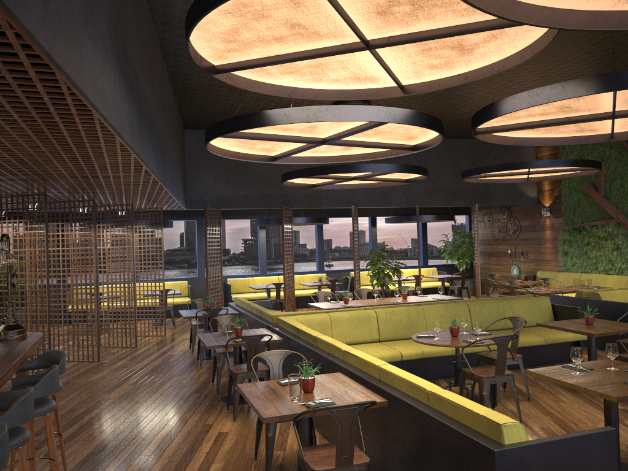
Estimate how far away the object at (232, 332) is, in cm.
693.3
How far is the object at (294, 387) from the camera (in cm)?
386.2
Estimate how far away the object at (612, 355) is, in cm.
446.8
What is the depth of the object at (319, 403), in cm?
376.2
